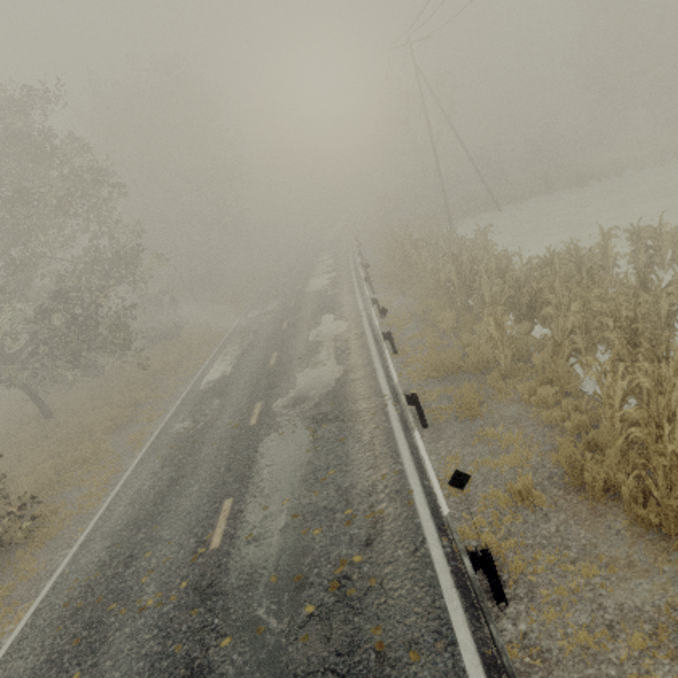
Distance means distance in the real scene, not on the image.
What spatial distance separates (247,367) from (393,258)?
10.8m

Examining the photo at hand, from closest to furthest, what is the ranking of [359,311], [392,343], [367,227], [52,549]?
[52,549], [392,343], [359,311], [367,227]

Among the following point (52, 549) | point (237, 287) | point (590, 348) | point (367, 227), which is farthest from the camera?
point (367, 227)

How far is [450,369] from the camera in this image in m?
12.9

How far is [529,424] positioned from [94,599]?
8.23m

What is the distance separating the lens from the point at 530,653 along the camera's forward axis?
16.6 feet

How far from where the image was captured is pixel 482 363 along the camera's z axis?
1210cm

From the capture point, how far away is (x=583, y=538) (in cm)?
624

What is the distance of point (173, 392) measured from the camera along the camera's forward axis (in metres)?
21.5

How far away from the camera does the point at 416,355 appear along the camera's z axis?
15.1 meters

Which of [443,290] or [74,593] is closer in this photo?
[74,593]

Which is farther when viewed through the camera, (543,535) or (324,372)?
(324,372)

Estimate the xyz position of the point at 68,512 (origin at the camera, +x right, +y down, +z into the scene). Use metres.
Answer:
(-6.65, 4.41, 13.47)

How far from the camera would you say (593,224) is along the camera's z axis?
981 inches

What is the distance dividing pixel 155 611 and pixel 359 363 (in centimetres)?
910

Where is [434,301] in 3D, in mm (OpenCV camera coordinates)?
(3394, -1238, 17929)

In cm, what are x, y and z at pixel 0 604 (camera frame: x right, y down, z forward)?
(-648, 520, 1049)

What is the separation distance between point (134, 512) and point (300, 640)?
6.73 metres

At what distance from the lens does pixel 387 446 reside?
10.2m

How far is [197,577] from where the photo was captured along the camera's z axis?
8359 mm
